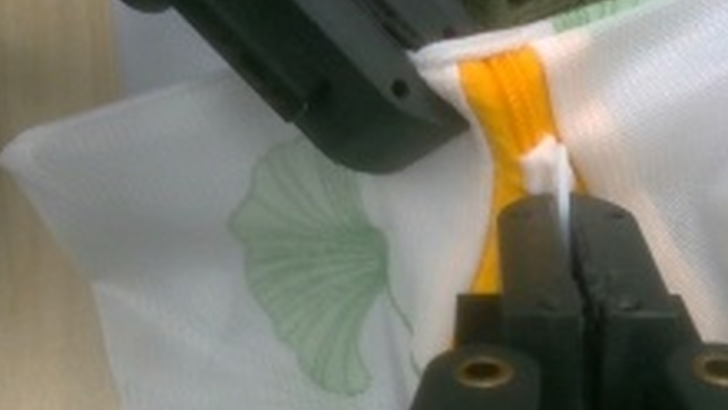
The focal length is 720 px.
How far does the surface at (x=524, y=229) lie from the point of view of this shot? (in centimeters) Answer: The depth is 8.9 centimeters.
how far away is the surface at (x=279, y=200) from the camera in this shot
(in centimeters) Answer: 17.8 centimeters.
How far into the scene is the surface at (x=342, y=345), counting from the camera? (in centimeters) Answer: Estimated at 17.0 centimeters.
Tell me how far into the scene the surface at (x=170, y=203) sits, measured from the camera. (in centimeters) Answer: Its depth is about 18.2 centimeters.
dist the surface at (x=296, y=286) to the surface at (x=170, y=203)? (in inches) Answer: Straight line: 1.4 inches.
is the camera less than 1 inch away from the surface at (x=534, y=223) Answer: Nope
